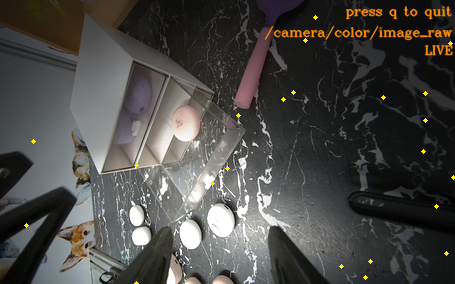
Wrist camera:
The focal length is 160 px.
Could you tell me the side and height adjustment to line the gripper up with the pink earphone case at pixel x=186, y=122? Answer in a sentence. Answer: I'd say 5.1 centimeters left and 1.0 centimeters up.
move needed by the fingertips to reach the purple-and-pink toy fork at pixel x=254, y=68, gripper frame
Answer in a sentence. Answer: That's 4.5 centimeters right, 7.6 centimeters up and 18.3 centimeters forward.
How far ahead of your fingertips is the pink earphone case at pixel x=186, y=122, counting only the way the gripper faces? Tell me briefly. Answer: Something like 15.6 centimeters.
